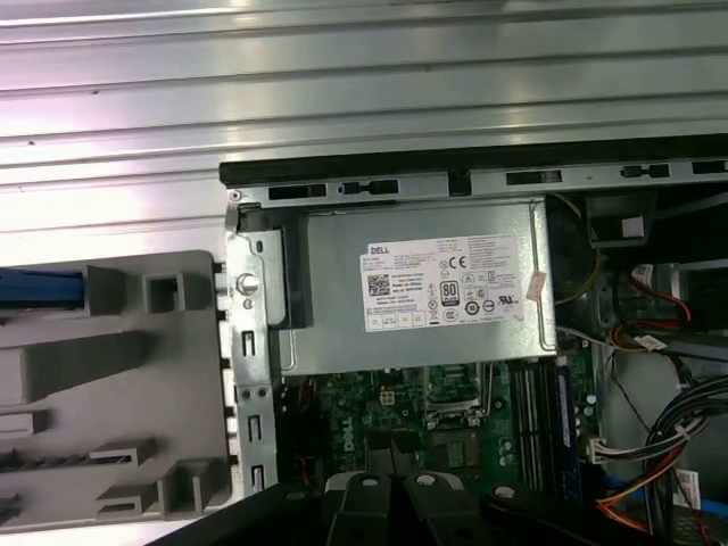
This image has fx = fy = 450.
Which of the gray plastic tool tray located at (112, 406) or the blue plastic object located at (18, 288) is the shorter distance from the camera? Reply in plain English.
The nearer one is the blue plastic object.
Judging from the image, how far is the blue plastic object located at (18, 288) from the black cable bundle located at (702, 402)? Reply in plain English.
Roughly 44.4 cm.
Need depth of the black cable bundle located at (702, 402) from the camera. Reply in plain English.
Depth: 30.3 cm.
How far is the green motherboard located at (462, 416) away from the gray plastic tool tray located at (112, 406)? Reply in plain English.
Close to 28.0 cm.
